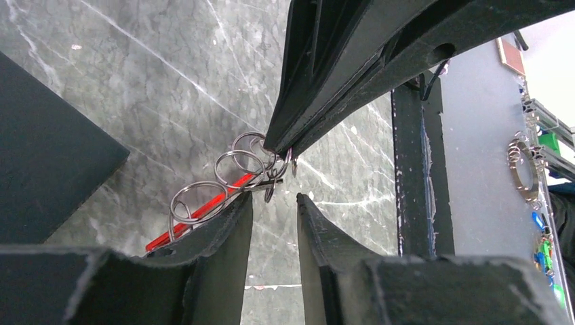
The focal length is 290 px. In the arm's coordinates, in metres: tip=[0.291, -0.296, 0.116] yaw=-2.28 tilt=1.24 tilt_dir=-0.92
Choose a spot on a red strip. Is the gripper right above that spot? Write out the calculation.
Red strip: pixel (180, 227)
Where the gripper would land: (211, 217)
Error right in the image ~ -0.023 m
Error up in the image ~ -0.010 m
Image right, in the arm's axes = (cos(yaw), sin(yaw)) = (cos(-2.28), sin(-2.28)) = (-0.651, -0.759)
Image up, in the arm's axes = (-sin(yaw), cos(yaw)) = (0.759, -0.651)
Move = error right * image right + error up * image up = -0.023 * (-0.651, -0.759) + (-0.010) * (0.759, -0.651) = (0.007, 0.024) m
Target = tip + move = (0.291, -0.296) + (0.007, 0.024) = (0.298, -0.272) m
Length of the move = sqrt(0.007**2 + 0.024**2) = 0.025 m
Lined up (within 0.02 m)? 0.025 >= 0.02, so no
